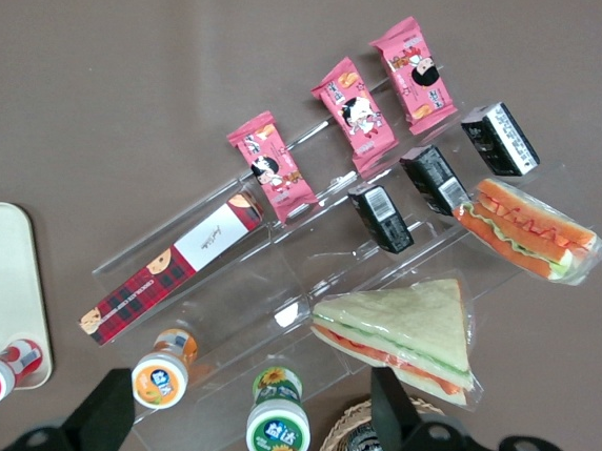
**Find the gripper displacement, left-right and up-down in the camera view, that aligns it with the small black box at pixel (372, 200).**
98 mm to the right / 52 mm up

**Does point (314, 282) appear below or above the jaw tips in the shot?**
Above

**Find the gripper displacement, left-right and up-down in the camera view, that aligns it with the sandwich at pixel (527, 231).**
209 mm to the right / 31 mm up

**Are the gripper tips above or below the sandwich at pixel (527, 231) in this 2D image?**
Below

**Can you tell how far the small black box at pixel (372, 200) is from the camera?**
Roughly 402 mm

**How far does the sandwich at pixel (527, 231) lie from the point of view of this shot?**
Roughly 326 mm

